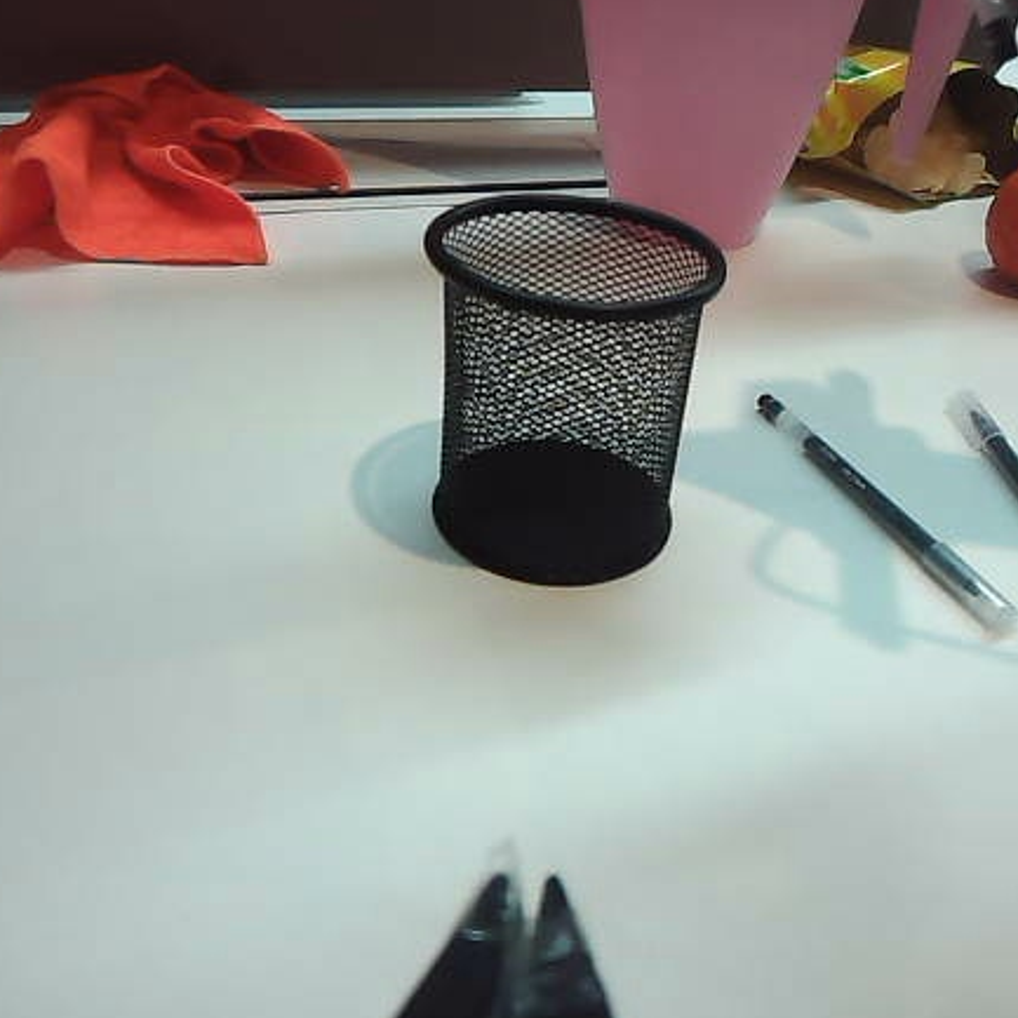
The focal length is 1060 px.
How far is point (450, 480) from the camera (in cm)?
34.7
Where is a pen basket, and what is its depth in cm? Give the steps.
Position in the image: (560, 436)
Edge pixels: (576, 198), (576, 584)
Apparent span = 584 − 198 = 386 px
Real span ≈ 12.3 cm
Distance = focal length × real span ÷ apparent span = 1060 × 12.3 ÷ 386 = 33.8 cm
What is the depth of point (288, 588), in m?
0.33
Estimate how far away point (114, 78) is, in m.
0.60
